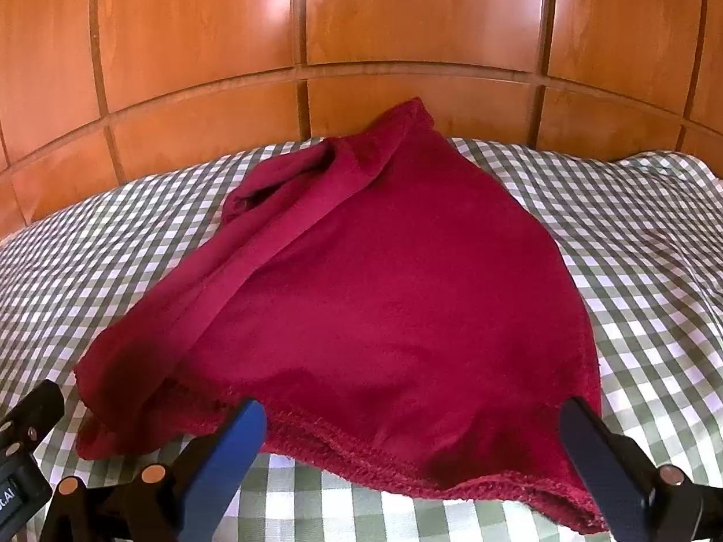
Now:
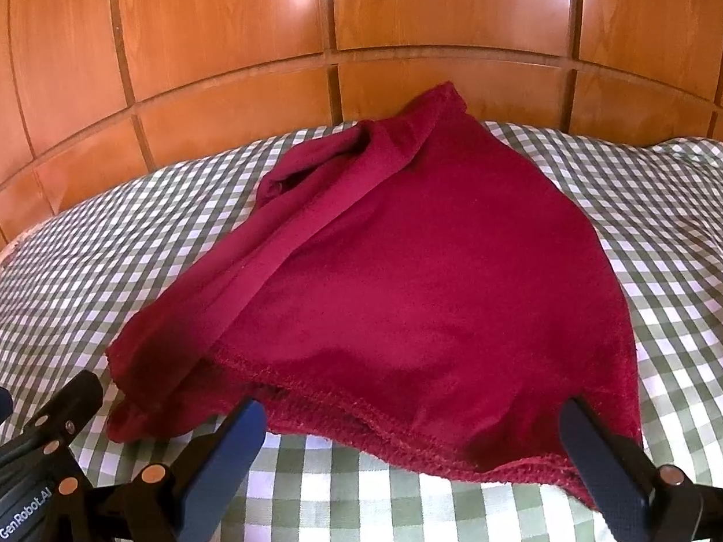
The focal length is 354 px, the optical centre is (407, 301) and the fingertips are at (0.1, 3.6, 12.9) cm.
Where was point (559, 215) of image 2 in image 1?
[522, 232]
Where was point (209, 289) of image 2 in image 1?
[174, 307]
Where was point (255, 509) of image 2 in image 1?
[223, 527]
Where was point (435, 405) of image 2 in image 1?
[395, 424]
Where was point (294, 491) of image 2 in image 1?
[259, 510]
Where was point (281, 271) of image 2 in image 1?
[244, 290]
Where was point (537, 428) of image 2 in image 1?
[497, 446]
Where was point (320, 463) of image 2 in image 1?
[283, 481]
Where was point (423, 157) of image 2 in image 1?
[388, 175]
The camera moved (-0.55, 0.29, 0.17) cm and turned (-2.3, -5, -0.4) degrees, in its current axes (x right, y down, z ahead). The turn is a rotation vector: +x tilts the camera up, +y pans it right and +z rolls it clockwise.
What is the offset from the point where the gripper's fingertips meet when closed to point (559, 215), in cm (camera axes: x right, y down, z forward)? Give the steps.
Same point in image 1: (522, 232)
Lens distortion: too large to triangulate
Estimated depth: about 26.3 cm
Right of the camera: about 12.4 cm
Down from the camera: about -7.0 cm
Offset = (right, down, depth) - fingertips = (12.4, -7.0, 26.3) - (0.1, 3.6, 12.9) = (12.3, -10.6, 13.4) cm
Would the fingertips close on that exact spot? no
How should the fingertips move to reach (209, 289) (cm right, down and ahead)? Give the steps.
Same point in image 1: (174, 307)
Lens distortion: too large to triangulate
Estimated depth: about 18.7 cm
Right of the camera: about -11.7 cm
Down from the camera: about -0.7 cm
Offset = (right, down, depth) - fingertips = (-11.7, -0.7, 18.7) - (0.1, 3.6, 12.9) = (-11.8, -4.3, 5.8) cm
Would the fingertips close on that exact spot? no
